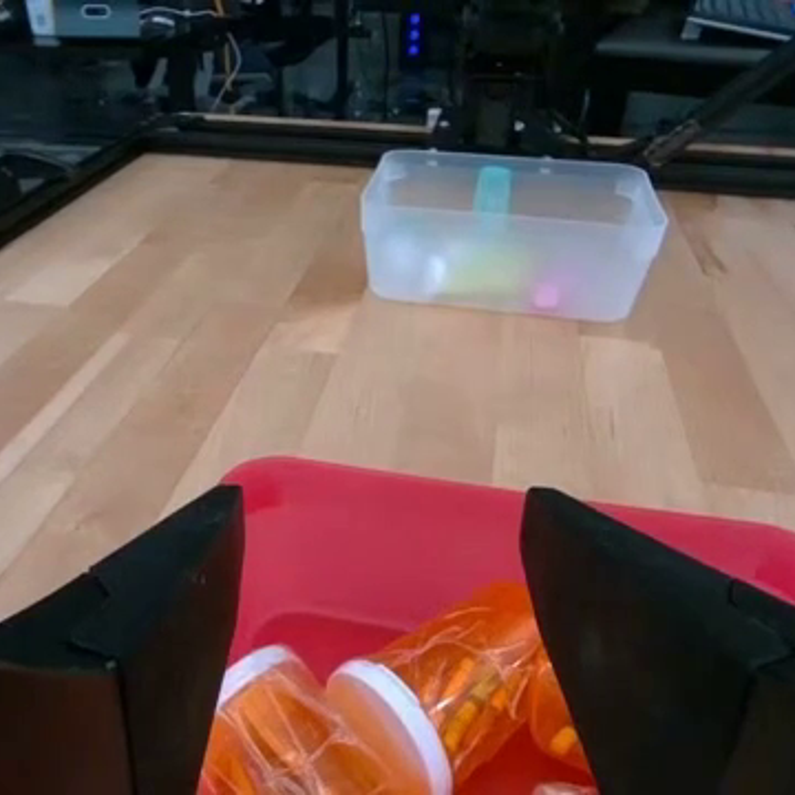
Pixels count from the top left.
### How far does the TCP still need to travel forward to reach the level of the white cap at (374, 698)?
52 mm

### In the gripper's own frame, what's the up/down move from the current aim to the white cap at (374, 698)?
Down by 80 mm

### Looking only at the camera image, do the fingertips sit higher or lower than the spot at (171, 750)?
Higher

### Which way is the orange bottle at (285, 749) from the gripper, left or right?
Left

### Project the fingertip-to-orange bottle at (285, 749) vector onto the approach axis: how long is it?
43 mm

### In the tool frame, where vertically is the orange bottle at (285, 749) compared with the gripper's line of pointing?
Down by 88 mm

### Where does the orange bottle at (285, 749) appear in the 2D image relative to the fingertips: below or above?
Below

